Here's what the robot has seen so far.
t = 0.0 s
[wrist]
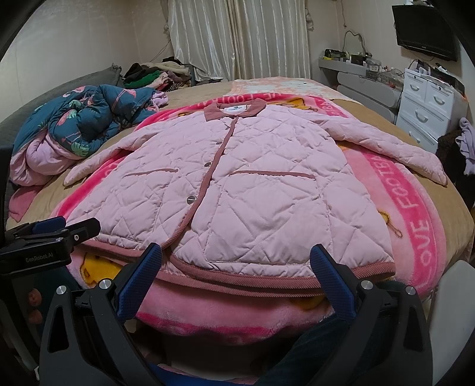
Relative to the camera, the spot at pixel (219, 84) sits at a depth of 151 centimetres.
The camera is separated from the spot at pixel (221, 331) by 19 centimetres.
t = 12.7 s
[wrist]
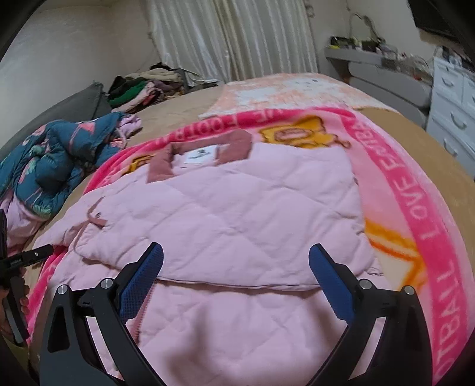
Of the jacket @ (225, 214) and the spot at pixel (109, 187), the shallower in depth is the jacket @ (225, 214).
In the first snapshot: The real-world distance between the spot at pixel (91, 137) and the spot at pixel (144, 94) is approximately 42 centimetres.
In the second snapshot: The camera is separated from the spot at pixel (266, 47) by 181 centimetres.
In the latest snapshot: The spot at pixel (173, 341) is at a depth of 13 centimetres.
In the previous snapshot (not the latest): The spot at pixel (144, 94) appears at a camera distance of 91 centimetres.
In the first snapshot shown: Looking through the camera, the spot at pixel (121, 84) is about 164 centimetres away.
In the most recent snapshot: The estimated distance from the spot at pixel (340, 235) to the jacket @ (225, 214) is 12 centimetres.
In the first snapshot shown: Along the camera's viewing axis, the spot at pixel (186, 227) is 23 centimetres out.
